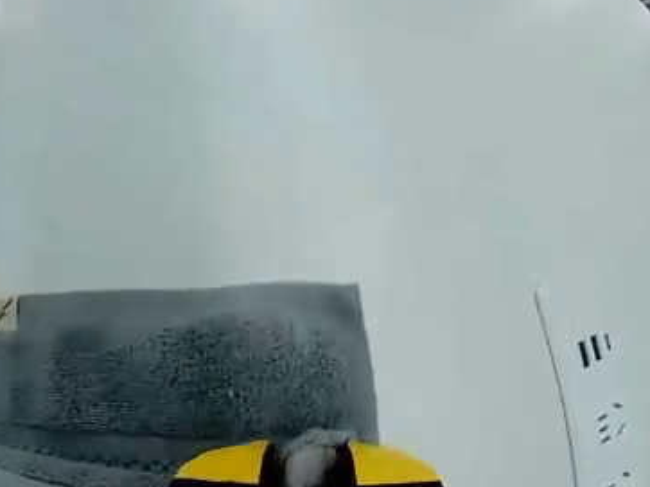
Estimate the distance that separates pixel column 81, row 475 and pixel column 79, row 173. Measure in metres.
Around 0.143 metres, point to point.

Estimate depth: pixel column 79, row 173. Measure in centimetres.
It's roughly 16.1 centimetres from the lens.

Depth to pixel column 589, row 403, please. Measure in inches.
Roughly 5.5 inches.

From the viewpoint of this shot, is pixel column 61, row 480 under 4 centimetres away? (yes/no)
No

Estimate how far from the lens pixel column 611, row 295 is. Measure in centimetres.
That's 16.3 centimetres.

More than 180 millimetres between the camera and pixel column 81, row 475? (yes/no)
No

